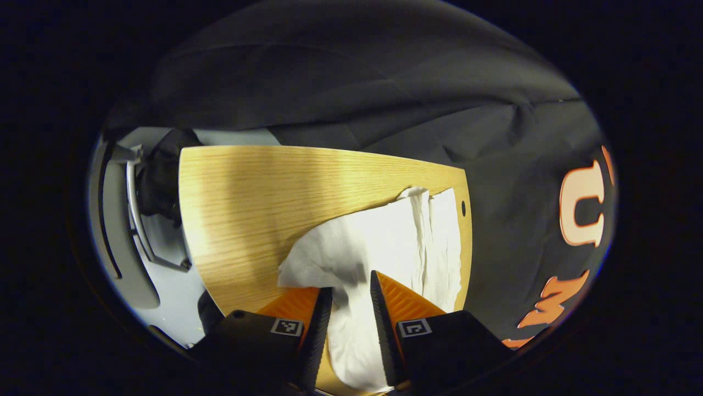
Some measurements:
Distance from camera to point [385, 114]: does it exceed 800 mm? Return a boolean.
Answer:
false
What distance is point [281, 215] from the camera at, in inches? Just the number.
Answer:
4.6
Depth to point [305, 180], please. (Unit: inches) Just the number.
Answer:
5.2
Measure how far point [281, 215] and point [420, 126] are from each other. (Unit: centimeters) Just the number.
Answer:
55.5
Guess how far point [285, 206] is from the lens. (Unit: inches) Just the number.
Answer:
4.8
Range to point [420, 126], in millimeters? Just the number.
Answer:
501
